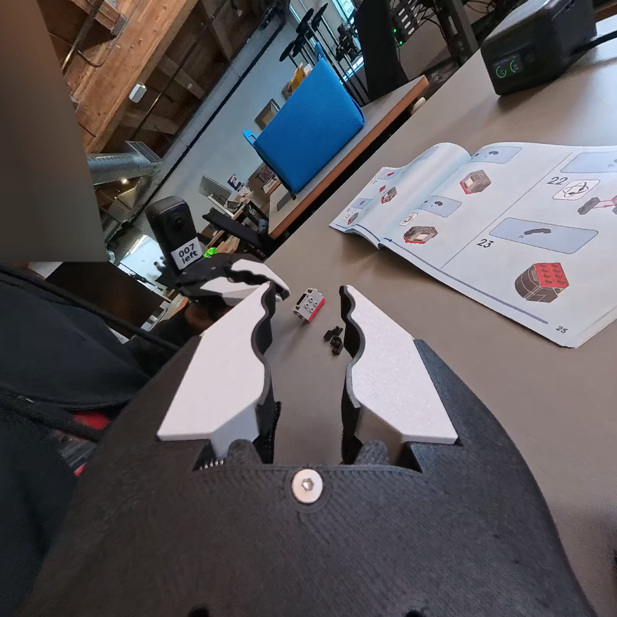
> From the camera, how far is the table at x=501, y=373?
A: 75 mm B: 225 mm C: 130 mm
C
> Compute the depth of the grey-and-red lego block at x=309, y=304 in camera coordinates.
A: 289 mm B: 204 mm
A
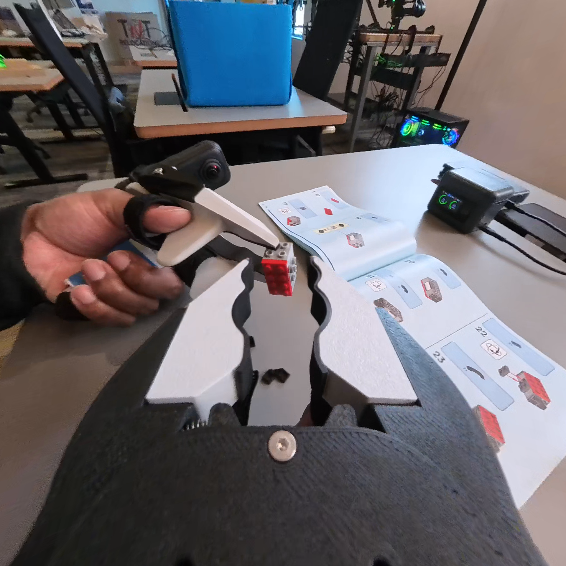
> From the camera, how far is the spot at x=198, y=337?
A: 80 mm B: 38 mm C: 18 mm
A
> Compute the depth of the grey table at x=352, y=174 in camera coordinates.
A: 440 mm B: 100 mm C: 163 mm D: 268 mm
A
